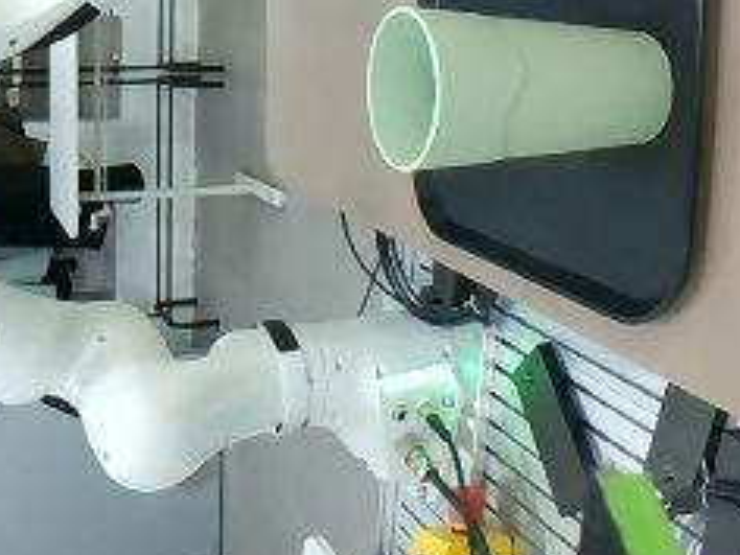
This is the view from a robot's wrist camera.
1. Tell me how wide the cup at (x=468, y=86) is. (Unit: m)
0.072
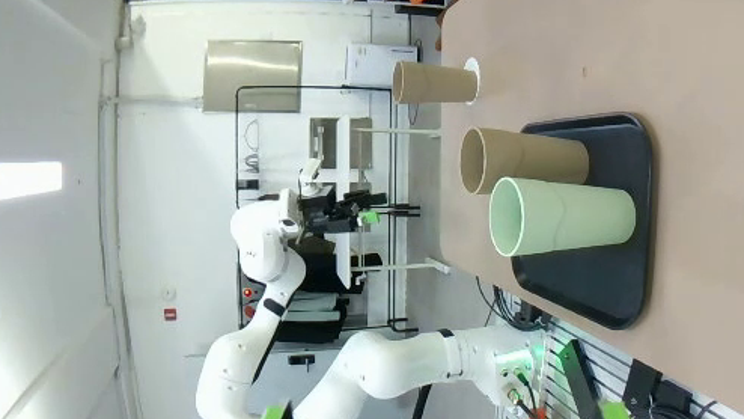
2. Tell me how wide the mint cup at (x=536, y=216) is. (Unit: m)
0.072
